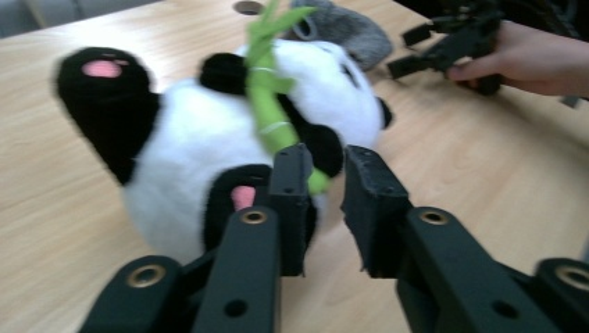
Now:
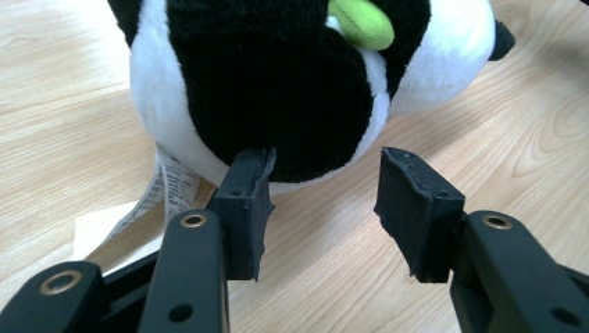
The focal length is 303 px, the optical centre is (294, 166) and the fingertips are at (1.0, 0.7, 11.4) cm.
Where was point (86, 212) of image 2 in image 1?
[75, 280]
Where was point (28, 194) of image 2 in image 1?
[27, 272]
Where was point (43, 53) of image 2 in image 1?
[35, 154]
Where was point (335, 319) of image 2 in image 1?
out of view
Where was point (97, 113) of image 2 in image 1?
[79, 198]
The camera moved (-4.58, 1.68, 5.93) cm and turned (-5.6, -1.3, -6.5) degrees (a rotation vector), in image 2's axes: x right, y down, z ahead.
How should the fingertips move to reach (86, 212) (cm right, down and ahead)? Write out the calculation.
Same point in image 1: (75, 280)
Lens distortion: small, but there's too little parallax to triangulate reliably
Estimated depth ≈ 16.3 cm
Right of the camera = (x - centre x) × depth / focal length = (86 - 294) × 16.3 / 303 = -11.2 cm
Down from the camera = (y - centre y) × depth / focal length = (212 - 166) × 16.3 / 303 = 2.5 cm
Offset = (right, down, depth) - fingertips = (-11.2, 2.5, 16.3) - (1.0, 0.7, 11.4) = (-12.2, 1.8, 4.9) cm
Is that point where the fingertips would close? no
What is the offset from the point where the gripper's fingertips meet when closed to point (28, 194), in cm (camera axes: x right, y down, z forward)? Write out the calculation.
Same point in image 1: (27, 272)
Lens distortion: small
Without the rotation = (27, 272) rotated by (5.6, 1.3, 6.5) degrees = (37, 209)
Disparity in y = 209 - 194 = 15 px
Pixels from centre = 209 - 166 = 43 px
Depth = (focal length × move down - pixels from centre × move ahead) / disparity = (303 × 1.68 - 43 × 5.93) / 15 = (509.04 - 254.99) / 15 = 254.05 / 15 = 16.9 cm
Right of the camera ≈ -15.0 cm
Down from the camera ≈ 1.6 cm
Offset = (right, down, depth) - fingertips = (-15.0, 1.6, 16.9) - (1.0, 0.7, 11.4) = (-16.0, 0.9, 5.5) cm
Is that point where the fingertips would close? no
